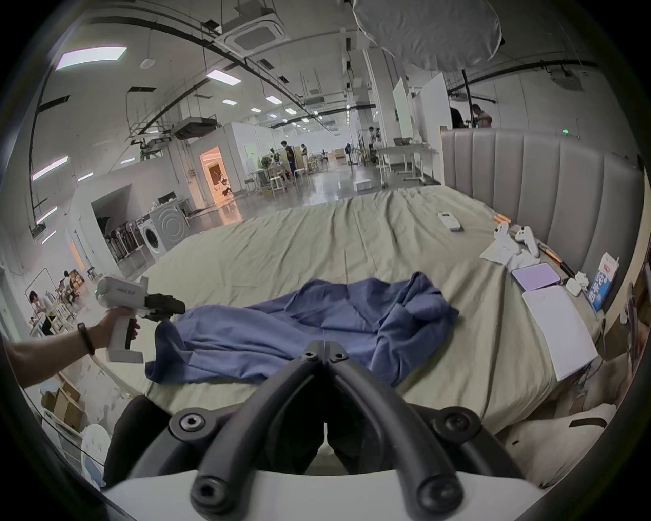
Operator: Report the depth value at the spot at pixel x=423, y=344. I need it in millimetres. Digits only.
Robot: 249
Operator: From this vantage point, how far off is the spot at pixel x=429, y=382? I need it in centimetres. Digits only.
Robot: 21.1
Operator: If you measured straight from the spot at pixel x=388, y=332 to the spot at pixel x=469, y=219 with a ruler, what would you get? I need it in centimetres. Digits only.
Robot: 59.5
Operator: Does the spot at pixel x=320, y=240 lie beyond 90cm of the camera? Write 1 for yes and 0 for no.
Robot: 0
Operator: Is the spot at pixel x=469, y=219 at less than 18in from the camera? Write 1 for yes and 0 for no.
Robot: 0
